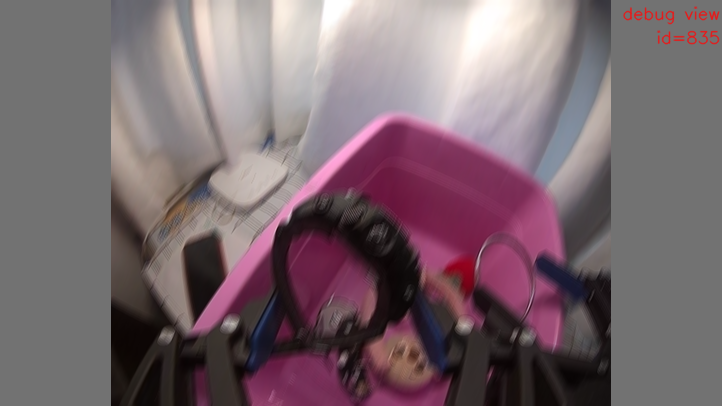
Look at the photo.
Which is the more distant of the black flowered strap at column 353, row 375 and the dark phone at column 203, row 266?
dark phone
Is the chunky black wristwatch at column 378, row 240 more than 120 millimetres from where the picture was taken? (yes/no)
no
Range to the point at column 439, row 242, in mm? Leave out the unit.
364
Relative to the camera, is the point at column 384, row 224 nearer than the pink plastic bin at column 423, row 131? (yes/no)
yes
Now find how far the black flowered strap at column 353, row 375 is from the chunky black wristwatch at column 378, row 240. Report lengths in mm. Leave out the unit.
247
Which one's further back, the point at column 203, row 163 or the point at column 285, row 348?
point at column 203, row 163
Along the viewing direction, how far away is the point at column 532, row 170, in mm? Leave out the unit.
240
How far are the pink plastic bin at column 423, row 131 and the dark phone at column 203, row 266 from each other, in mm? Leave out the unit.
376
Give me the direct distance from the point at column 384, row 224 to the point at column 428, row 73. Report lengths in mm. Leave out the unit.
295
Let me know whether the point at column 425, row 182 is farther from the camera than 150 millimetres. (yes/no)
yes
